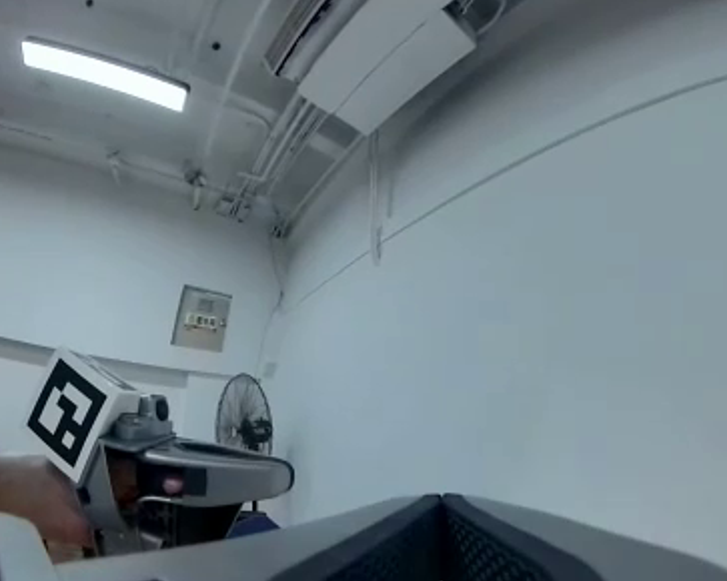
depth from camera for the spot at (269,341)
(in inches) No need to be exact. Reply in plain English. From the lens, the spot at (269,341) is about 116 in away.
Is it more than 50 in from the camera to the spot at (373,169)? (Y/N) Y
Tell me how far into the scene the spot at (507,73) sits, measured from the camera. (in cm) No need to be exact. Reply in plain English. Relative to the camera, the spot at (507,73) sits at a depth of 125 cm.
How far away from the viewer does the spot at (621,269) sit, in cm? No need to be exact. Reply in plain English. The depth of the spot at (621,269) is 60 cm.
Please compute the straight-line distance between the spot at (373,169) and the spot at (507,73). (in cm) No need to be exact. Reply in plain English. The spot at (373,169) and the spot at (507,73) sit about 94 cm from each other.
